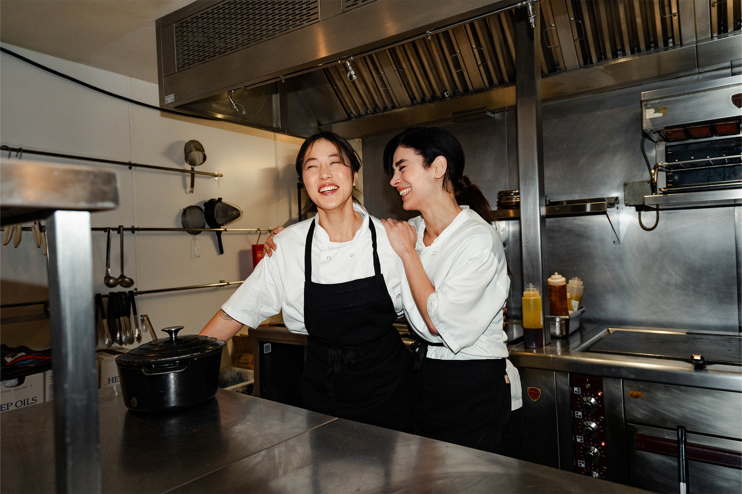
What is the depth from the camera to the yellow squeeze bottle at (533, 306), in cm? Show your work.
Edge pixels: (530, 283), (532, 328)
Physical size across the line of sight ≈ 21.1 cm
Apparent size = √((532 − 530)² + (328 − 283)²) = 45 px
Focal length ≈ 480 px
Depth = focal length × physical size / apparent size = 480 × 21.1 / 45 = 225.1 cm
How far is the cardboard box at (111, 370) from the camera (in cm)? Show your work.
Edge pixels: (107, 348), (107, 386)
Physical size across the line of sight ≈ 22.2 cm
Apparent size = 386 − 348 = 38 px
Depth = focal length × physical size / apparent size = 480 × 22.2 / 38 = 280.4 cm
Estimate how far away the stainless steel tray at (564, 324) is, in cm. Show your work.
Edge pixels: (544, 319), (585, 310)
Physical size across the line of sight ≈ 21.3 cm
Apparent size = √((585 − 544)² + (319 − 310)²) = 42 px
Depth = focal length × physical size / apparent size = 480 × 21.3 / 42 = 243.4 cm
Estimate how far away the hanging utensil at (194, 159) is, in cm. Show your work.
Edge pixels: (185, 143), (192, 192)
Physical size across the line of sight ≈ 37.3 cm
Apparent size = √((192 − 185)² + (192 − 143)²) = 49 px
Depth = focal length × physical size / apparent size = 480 × 37.3 / 49 = 365.4 cm
